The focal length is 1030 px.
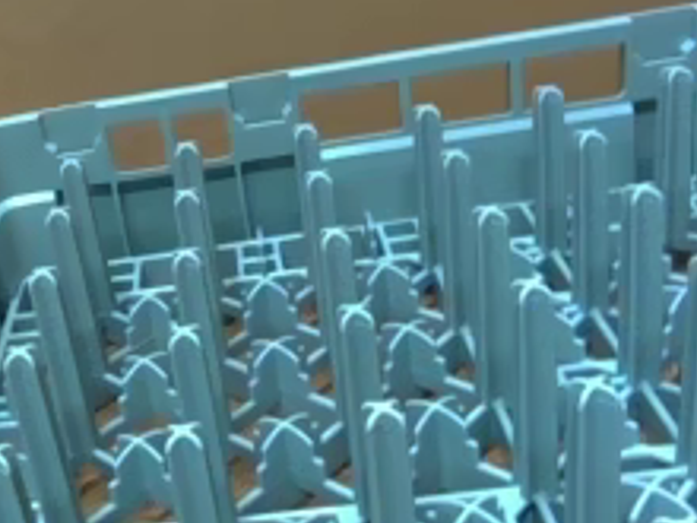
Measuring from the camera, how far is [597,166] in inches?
17.53

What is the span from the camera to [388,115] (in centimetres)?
57.3

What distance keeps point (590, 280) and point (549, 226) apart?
0.155 feet

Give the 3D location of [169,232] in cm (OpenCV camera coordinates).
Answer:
(-8.8, -1.4, 50.3)

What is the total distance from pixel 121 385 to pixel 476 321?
0.141m

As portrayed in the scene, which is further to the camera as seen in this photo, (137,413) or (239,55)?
(239,55)

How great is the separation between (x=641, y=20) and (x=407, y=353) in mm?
200

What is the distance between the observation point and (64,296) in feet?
1.515

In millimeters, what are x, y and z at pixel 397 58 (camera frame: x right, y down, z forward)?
(21, -93, 487)

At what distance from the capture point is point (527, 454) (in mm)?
347

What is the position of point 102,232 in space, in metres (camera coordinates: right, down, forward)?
(-0.120, -0.014, 0.494)

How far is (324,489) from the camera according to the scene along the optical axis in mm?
366

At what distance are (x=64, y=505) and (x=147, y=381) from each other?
0.083 m

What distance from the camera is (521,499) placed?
0.346 meters

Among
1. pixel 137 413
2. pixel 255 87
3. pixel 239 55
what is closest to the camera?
pixel 137 413

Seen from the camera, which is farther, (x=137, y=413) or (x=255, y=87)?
(x=255, y=87)

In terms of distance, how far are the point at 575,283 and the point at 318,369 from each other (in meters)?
0.112

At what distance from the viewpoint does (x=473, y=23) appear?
608 millimetres

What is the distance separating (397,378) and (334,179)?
133 millimetres

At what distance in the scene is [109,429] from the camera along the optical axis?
39.9cm

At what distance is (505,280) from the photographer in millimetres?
383

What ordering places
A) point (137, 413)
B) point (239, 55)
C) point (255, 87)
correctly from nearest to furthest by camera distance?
point (137, 413) < point (255, 87) < point (239, 55)

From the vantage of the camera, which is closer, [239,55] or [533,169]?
[533,169]
